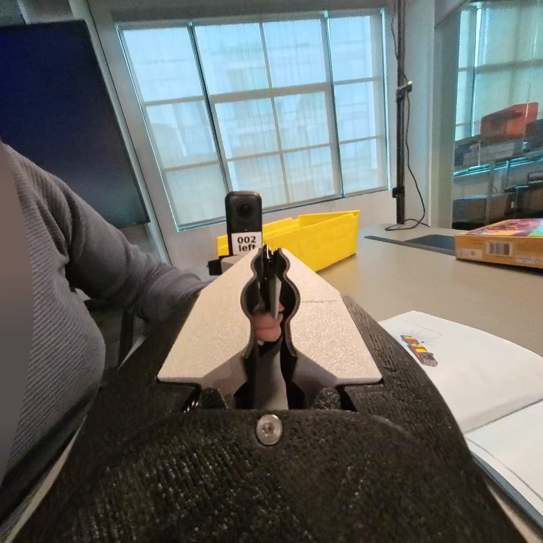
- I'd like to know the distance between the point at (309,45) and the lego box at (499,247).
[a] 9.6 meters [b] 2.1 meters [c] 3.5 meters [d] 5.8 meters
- [c]
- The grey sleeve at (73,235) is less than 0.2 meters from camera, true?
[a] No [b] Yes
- [a]
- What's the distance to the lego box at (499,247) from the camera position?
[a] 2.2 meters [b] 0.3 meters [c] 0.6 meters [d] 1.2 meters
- [b]
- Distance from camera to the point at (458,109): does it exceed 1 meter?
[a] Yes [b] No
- [a]
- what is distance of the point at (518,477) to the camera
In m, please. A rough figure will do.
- 0.1 meters
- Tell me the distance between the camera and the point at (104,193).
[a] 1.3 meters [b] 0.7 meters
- [a]
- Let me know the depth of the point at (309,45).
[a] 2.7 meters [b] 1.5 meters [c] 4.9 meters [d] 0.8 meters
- [a]
